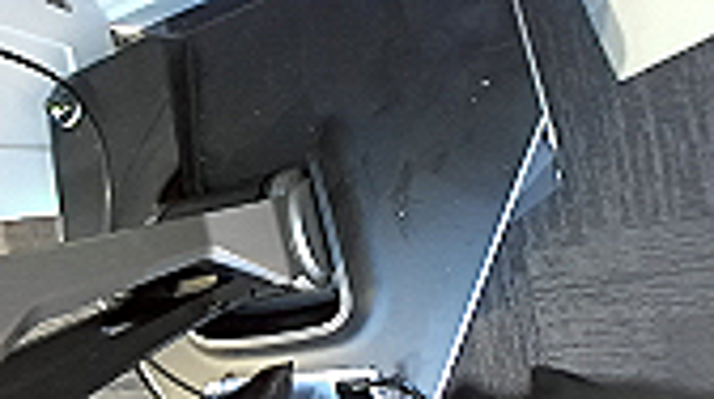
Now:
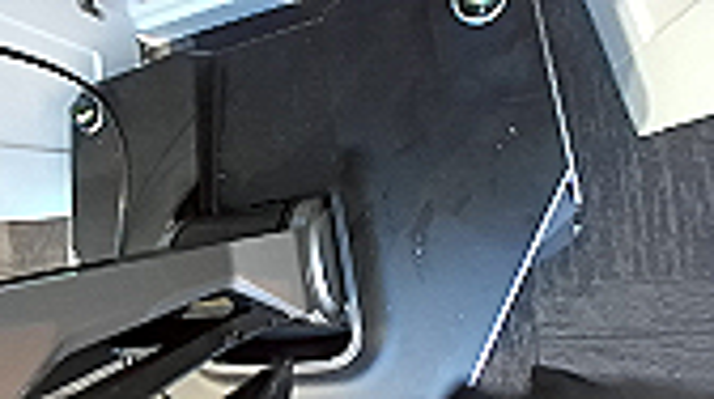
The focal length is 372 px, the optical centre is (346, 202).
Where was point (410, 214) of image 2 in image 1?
[390, 176]
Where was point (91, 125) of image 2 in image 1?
[66, 119]
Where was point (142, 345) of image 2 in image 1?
[126, 321]
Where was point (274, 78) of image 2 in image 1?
[245, 53]
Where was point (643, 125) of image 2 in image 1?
[622, 69]
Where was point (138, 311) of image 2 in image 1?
[116, 281]
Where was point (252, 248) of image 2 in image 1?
[230, 218]
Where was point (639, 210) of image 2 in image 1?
[624, 156]
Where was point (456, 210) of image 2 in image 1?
[436, 168]
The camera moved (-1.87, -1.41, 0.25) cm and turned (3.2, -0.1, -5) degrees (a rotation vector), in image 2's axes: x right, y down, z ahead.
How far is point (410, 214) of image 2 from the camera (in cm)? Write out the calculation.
Same point in image 1: (390, 176)
Lens distortion: small
With the camera's turn undone = (390, 176) rotated by (-3.2, 0.1, 5) degrees = (392, 201)
Shift in x = 392 − 410 = -18 px
Pixels from centre = 392 − 346 = 46 px
Depth = (focal length × move right − pixels from centre × move ahead) ÷ shift = (372 × (-1.87) − 46 × 0.25) ÷ (-18) = (-695.64 − 11.5) ÷ (-18) = -707.14 ÷ (-18) = 39.3 cm
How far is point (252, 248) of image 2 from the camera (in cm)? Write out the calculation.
Same point in image 1: (230, 218)
Lens distortion: small
With the camera's turn undone = (230, 218) rotated by (-3.2, 0.1, 5) degrees = (228, 229)
Shift in x = 228 − 252 = -24 px
Pixels from centre = 228 − 346 = -118 px
Depth = (focal length × move right − pixels from centre × move ahead) ÷ shift = (372 × (-1.87) − (-118) × 0.25) ÷ (-24) = (-695.64 − (-29.5)) ÷ (-24) = -666.14 ÷ (-24) = 27.8 cm
